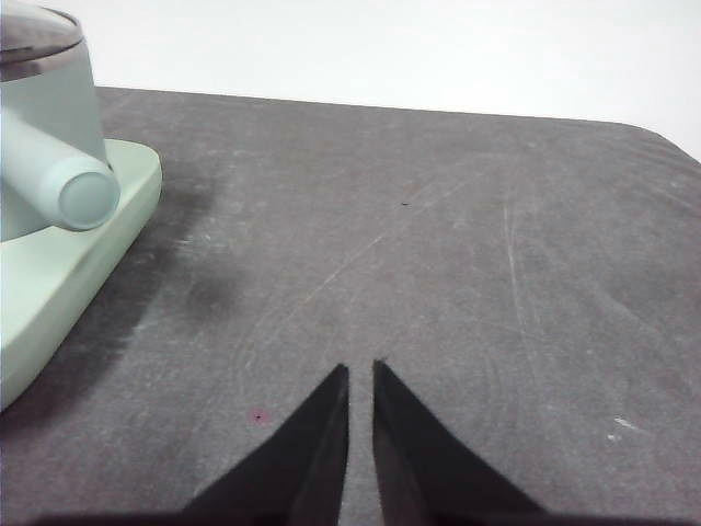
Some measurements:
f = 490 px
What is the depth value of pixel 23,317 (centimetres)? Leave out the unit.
21.6
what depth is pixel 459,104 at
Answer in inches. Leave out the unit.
26.6
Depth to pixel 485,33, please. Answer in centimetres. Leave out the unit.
62.8
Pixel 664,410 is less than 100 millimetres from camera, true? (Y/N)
N
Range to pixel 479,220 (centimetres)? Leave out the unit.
43.1
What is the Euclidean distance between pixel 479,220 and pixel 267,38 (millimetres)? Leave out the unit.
391
